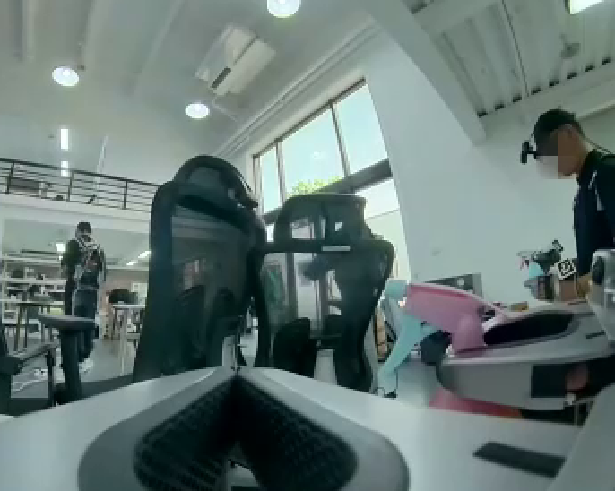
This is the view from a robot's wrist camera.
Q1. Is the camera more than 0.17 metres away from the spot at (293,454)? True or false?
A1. false

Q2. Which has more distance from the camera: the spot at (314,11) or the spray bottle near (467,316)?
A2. The spot at (314,11) is farther.

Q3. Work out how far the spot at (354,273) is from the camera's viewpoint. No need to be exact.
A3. The camera is 0.91 metres from the spot at (354,273).

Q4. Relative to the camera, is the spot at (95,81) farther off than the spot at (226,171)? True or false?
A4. true

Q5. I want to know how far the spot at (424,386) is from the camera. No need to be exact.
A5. Looks like 2.11 metres.

